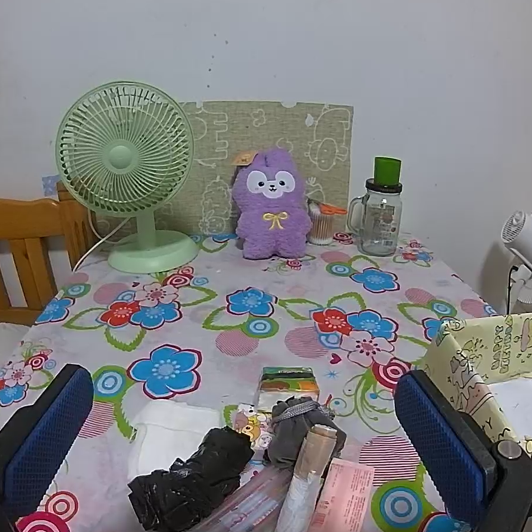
Question: distance from camera to the purple plush toy, in m? Number only.
Answer: 0.659

Question: Tell me the width of the purple plush toy in the real world. Answer in m. Number only.
Answer: 0.120

Question: What is the true 3D distance from the purple plush toy at (266, 190) to the pink packet at (335, 525), in m? Number only.
Answer: 0.556

